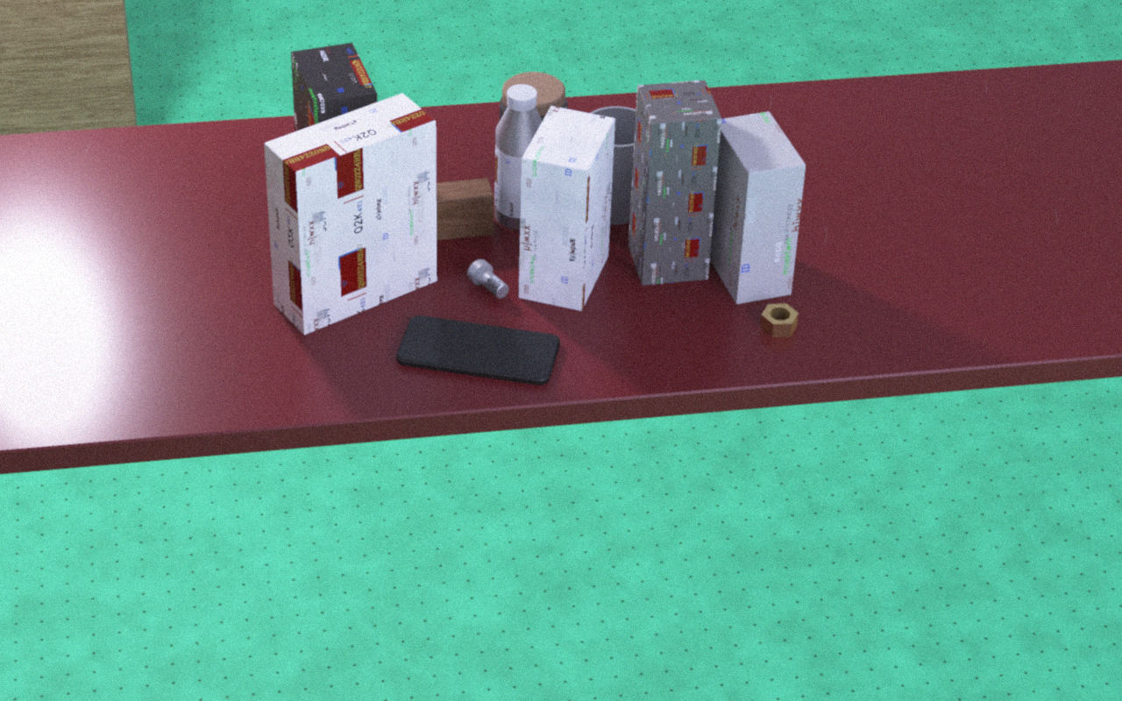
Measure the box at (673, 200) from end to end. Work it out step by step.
Actual size ~ 20.9 cm
Opposite edges: (669, 282), (680, 82)
Size in the image = sqrt((680 - 669)**2 + (282 - 82)**2) = 200 px
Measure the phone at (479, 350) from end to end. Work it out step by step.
Actual size ~ 15.1 cm
Opposite edges: (403, 339), (555, 361)
Size in the image = sqrt((555 - 403)**2 + (361 - 339)**2) = 154 px
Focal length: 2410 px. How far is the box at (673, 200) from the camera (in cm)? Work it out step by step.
Depth = focal length * actual size / size in the image = 2410 * 20.9 / 200 = 251.8 cm
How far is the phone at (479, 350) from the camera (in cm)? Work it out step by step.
Depth = focal length * actual size / size in the image = 2410 * 15.1 / 154 = 236.3 cm
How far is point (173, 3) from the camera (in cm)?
443.2
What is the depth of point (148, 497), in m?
3.406
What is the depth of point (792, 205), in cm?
236.3
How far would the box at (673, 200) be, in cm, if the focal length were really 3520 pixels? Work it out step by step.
Depth = focal length * actual size / size in the image = 3520 * 20.9 / 200 = 367.8 cm
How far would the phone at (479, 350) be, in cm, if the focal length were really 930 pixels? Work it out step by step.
Depth = focal length * actual size / size in the image = 930 * 15.1 / 154 = 91.2 cm
